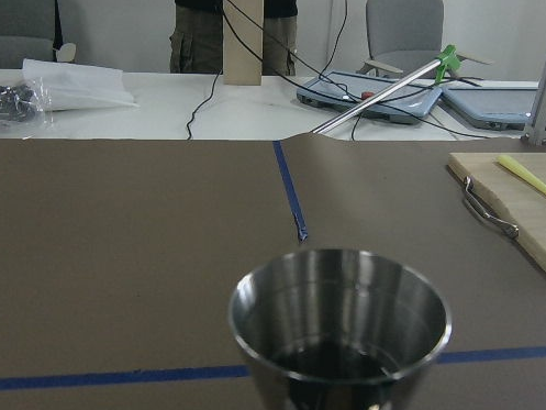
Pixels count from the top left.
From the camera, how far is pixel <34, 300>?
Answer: Approximately 0.400 m
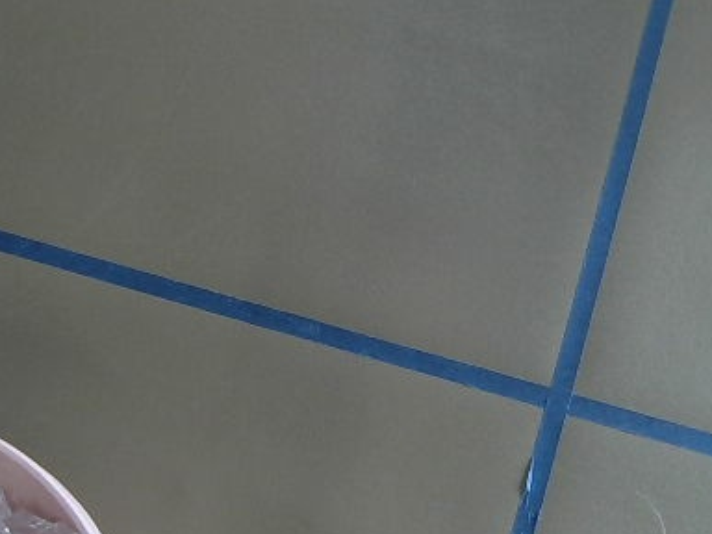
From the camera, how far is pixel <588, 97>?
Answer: Approximately 0.434 m
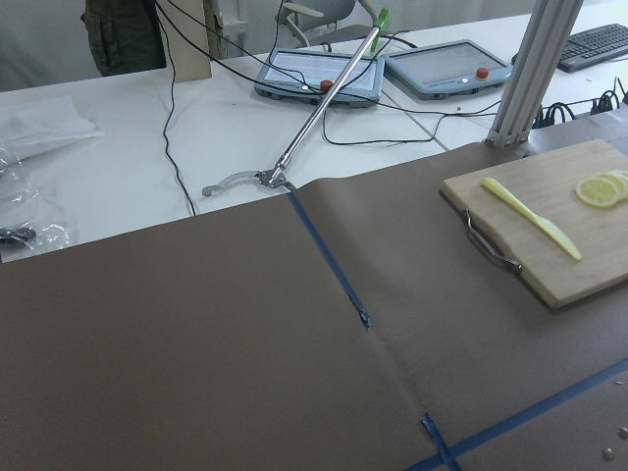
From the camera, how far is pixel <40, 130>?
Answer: Approximately 0.873 m
